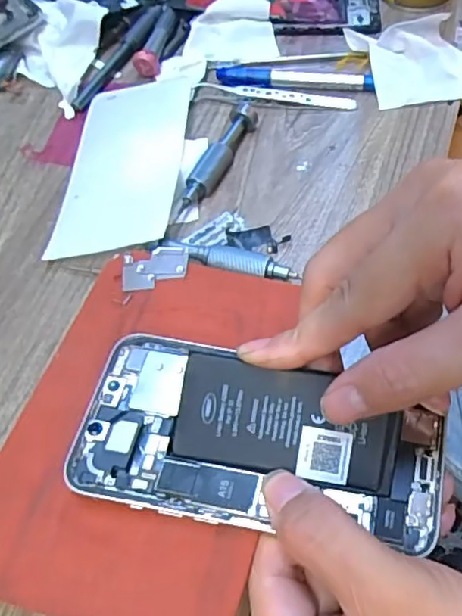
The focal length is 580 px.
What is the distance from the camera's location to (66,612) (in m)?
0.218

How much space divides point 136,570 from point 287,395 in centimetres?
8.5

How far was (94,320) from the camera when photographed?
28.9 centimetres

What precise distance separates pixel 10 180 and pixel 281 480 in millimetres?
285

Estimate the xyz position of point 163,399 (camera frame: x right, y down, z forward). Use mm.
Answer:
(-26, 39, 251)

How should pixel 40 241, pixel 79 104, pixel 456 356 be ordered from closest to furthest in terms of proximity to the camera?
pixel 456 356 < pixel 40 241 < pixel 79 104

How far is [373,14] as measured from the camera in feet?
1.475

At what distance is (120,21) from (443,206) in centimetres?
37.1

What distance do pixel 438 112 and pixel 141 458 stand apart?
30.5 centimetres

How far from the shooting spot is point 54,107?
445 mm

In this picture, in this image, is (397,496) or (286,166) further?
(286,166)

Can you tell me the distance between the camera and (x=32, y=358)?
0.330 metres

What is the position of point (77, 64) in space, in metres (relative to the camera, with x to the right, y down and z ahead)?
(-0.108, -0.179, 0.455)

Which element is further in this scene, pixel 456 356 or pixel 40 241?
pixel 40 241

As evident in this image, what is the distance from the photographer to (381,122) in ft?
1.275

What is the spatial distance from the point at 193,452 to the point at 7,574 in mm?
79

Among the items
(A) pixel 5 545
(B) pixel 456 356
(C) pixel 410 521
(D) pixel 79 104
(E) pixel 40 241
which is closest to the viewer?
(B) pixel 456 356

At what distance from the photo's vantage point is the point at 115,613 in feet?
0.706

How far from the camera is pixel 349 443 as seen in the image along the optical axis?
0.222 metres

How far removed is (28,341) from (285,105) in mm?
229

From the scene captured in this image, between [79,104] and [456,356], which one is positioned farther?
[79,104]

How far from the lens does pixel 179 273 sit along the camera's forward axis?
29.5cm

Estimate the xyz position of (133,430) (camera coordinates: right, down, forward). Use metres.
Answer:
(-0.037, 0.051, 0.244)
